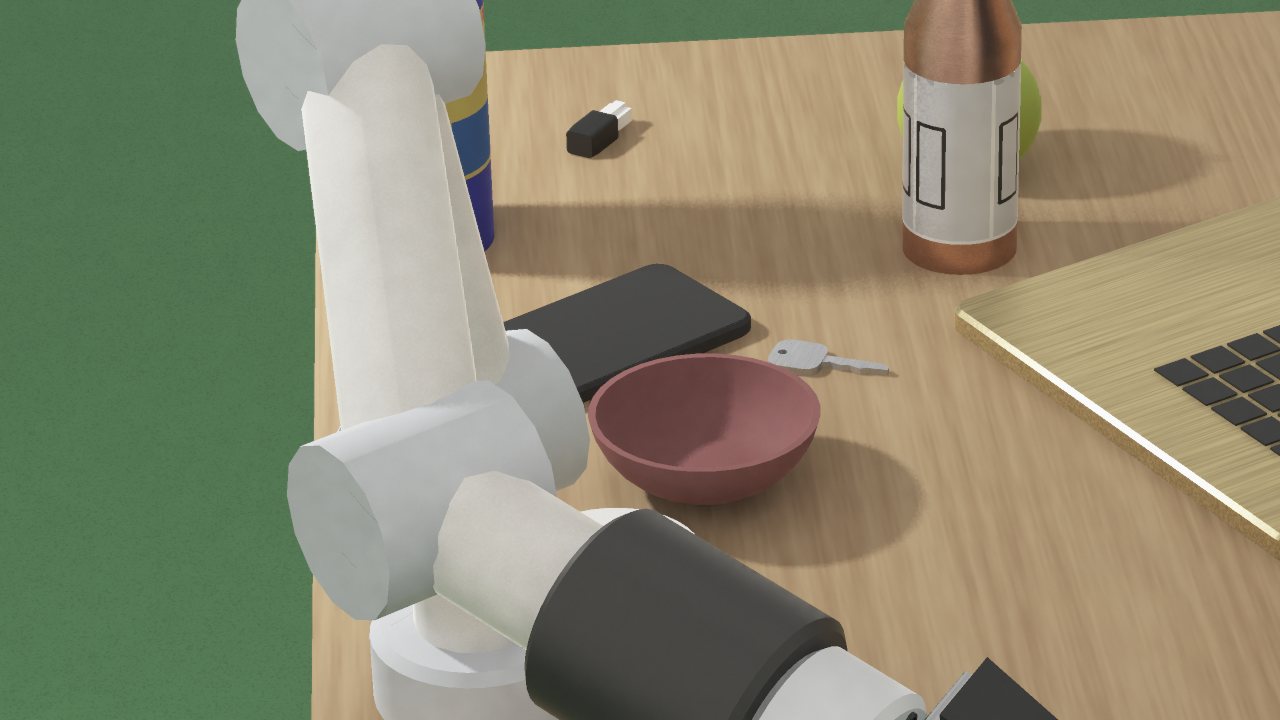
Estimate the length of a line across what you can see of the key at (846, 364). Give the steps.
Physical size ≈ 5.1 cm
Edge pixels: (770, 353), (888, 371)
Apparent size = √((888 − 770)² + (371 − 353)²) = 119 px
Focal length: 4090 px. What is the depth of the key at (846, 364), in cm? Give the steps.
Depth = focal length × physical size ÷ apparent size = 4090 × 5.1 ÷ 119 = 175.3 cm
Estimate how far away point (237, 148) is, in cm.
335.4
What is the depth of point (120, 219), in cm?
325.0
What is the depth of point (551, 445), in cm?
144.8
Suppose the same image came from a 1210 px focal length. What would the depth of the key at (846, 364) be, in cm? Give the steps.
Depth = focal length × physical size ÷ apparent size = 1210 × 5.1 ÷ 119 = 51.9 cm
